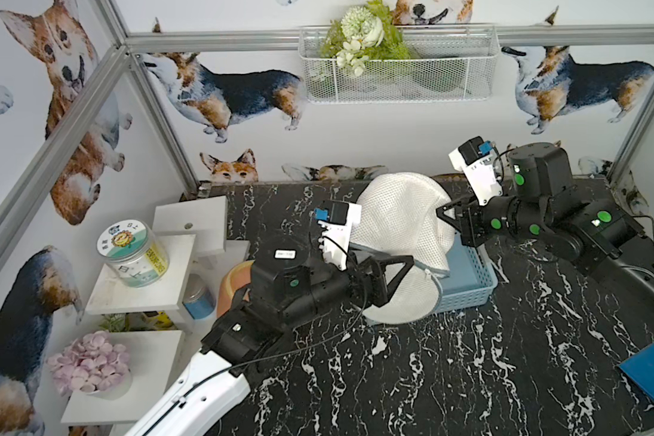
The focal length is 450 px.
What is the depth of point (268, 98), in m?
1.075
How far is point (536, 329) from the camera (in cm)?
95.3
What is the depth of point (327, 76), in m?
0.882
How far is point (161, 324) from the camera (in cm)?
93.1
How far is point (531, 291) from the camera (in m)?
1.012
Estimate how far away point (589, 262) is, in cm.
50.9
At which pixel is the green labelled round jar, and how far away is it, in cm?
(134, 255), 70.6 cm
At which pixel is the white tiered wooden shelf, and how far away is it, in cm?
(162, 323), 92.7 cm
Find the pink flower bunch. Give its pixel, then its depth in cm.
(92, 362), 64.2 cm
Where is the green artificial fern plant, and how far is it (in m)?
(366, 33), 0.787 m
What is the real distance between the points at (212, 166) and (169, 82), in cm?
26.5
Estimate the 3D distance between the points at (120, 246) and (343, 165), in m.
0.641
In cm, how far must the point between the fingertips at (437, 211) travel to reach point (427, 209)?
2.3
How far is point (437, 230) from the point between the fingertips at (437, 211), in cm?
3.2
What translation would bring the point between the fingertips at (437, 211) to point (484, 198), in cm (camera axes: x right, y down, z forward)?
5.5, -1.6, -9.4
